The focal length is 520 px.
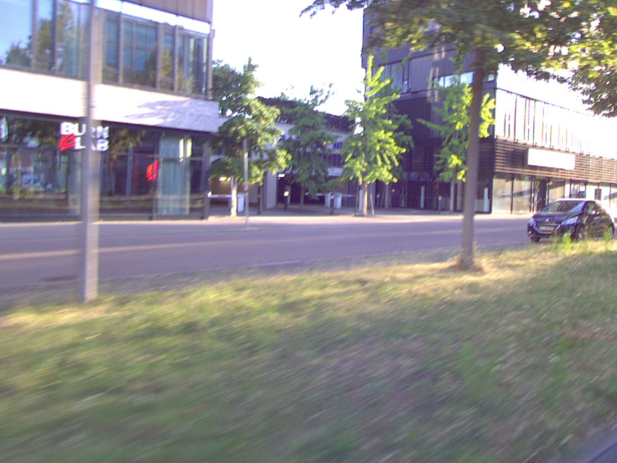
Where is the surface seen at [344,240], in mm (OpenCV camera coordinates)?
(1052, 249, 15324)

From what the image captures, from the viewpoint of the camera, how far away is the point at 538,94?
35758 mm

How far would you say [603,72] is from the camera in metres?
14.9

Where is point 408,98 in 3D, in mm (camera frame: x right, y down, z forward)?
(7554, -9580, 38568)

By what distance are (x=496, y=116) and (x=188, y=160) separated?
21.4 meters

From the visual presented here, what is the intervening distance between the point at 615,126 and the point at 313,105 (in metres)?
30.7

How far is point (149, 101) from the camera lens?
1886 centimetres

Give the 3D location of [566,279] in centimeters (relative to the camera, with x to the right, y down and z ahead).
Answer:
(392, 70, 785)

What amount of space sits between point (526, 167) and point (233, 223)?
77.8ft

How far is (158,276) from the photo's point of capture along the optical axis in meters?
8.96

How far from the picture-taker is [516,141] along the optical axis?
33.8 m

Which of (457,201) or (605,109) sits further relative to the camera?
(457,201)

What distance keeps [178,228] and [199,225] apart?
1.35m

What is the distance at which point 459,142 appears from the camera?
3168 cm

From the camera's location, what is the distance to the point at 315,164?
102 ft

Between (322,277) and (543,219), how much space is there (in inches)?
458

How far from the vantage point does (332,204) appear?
119 ft

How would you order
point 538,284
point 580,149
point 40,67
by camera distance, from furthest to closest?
point 580,149, point 40,67, point 538,284

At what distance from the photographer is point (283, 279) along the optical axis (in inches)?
305

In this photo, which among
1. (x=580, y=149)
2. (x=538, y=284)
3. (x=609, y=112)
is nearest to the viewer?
(x=538, y=284)

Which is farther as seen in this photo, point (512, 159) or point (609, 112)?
point (512, 159)

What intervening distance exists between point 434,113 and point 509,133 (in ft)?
17.4

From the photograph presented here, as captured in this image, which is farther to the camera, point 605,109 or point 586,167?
point 586,167
